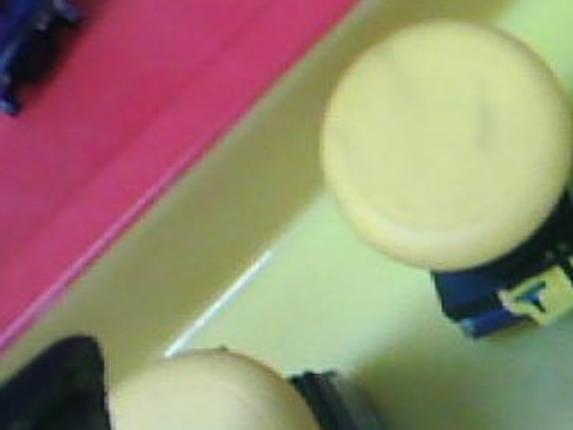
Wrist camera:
Would a finger opening of 2.7 centimeters be too small for the yellow button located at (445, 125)?
yep
Identify the direction, left or right, in which the yellow button must move to be horizontally centred in the picture.
left
